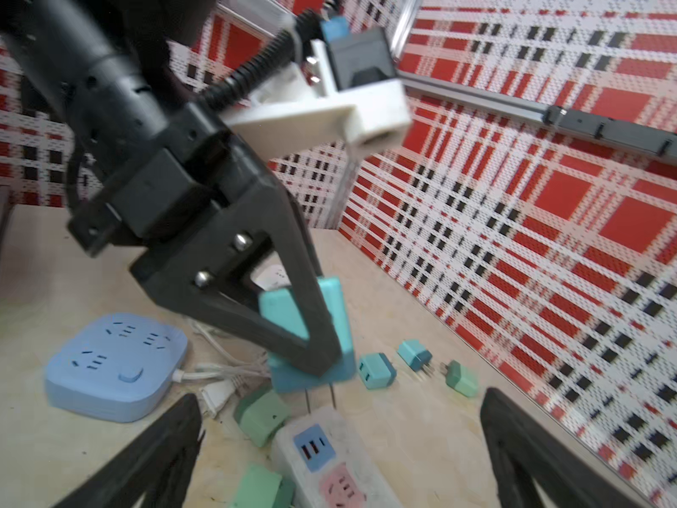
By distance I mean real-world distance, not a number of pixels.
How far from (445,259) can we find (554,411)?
35.4 cm

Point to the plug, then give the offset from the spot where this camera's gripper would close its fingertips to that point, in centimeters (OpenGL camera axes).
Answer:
[277,316], offset (-2.6, 2.2, -3.5)

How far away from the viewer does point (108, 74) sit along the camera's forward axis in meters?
0.119

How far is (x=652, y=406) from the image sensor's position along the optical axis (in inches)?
18.84

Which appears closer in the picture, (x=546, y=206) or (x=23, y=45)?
(x=23, y=45)

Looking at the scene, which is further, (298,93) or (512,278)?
(512,278)

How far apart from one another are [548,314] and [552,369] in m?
0.104

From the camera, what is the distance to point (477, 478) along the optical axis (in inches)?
14.18

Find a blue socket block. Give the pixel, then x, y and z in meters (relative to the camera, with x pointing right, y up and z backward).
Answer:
(114, 365), at (-0.213, -0.099, -0.271)

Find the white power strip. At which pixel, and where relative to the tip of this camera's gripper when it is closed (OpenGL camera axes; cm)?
(365, 479), offset (2.7, -15.2, -17.9)

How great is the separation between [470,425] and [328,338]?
417 mm

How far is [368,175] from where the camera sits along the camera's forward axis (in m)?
0.887

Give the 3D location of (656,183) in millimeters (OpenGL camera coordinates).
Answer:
(515, 107, -459)

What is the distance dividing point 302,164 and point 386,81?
2.339ft

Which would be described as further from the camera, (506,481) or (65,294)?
(65,294)

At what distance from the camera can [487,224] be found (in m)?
0.652

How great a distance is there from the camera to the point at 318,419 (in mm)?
308

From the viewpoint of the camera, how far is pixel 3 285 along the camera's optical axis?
12.91 inches

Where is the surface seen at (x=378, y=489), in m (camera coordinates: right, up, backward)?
(0.037, -0.206, -0.272)

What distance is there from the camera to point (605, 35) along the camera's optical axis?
0.491 metres
